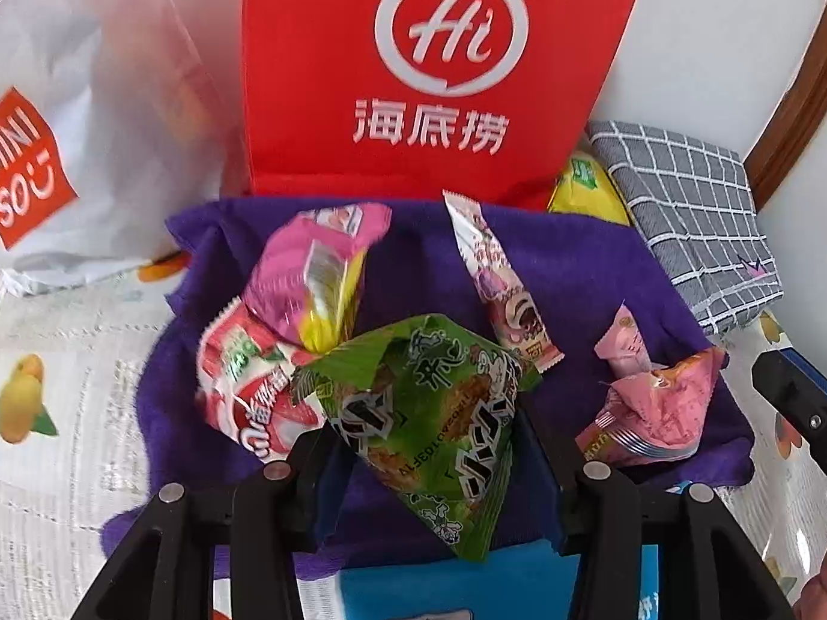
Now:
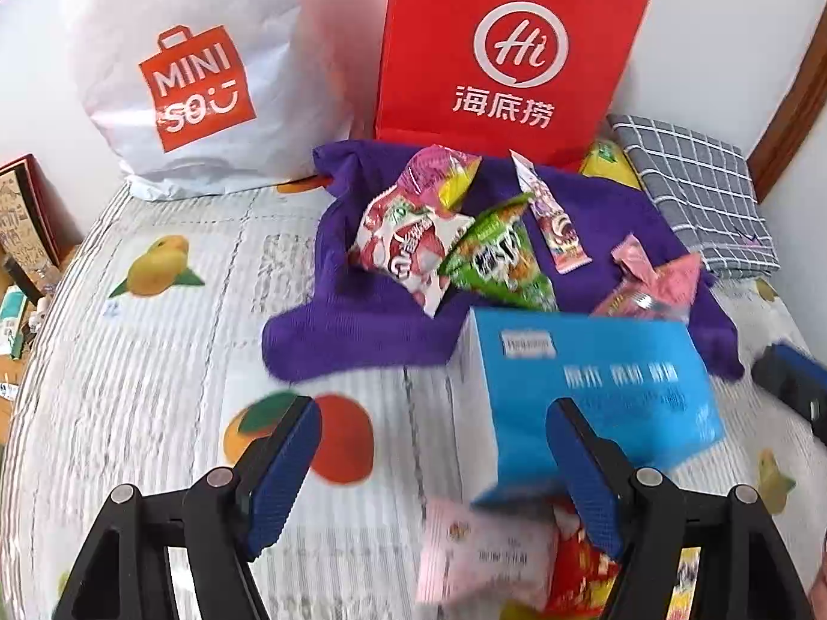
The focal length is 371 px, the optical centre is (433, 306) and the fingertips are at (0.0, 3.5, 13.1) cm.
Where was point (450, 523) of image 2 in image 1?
out of view
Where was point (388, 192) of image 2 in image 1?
[227, 314]
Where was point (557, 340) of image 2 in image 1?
out of view
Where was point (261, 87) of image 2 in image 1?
[74, 155]
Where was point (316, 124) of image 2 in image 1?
[162, 187]
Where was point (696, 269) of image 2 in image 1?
[713, 373]
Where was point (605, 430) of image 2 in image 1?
out of view
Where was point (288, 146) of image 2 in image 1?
[134, 221]
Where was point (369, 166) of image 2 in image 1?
[240, 237]
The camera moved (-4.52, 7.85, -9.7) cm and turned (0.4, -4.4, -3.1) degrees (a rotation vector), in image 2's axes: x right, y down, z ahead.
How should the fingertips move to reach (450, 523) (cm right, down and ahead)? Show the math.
Match in image 1: out of view, so can't triangulate
Depth ≈ 15.7 cm
Right of the camera ≈ 0.9 cm
Down from the camera ≈ 10.5 cm
Offset = (right, down, depth) − fingertips = (0.9, 10.5, 15.7) − (0.0, 3.5, 13.1) = (0.9, 7.0, 2.6) cm
Would closing now pinch that exact spot? no
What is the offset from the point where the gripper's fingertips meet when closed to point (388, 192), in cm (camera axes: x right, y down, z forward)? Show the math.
Match in image 1: (227, 314)
Lens distortion: too large to triangulate
Depth ≈ 24.5 cm
Right of the camera ≈ -3.1 cm
Down from the camera ≈ -7.9 cm
Offset = (right, down, depth) − fingertips = (-3.1, -7.9, 24.5) − (0.0, 3.5, 13.1) = (-3.1, -11.4, 11.4) cm
Would closing now pinch that exact spot? no
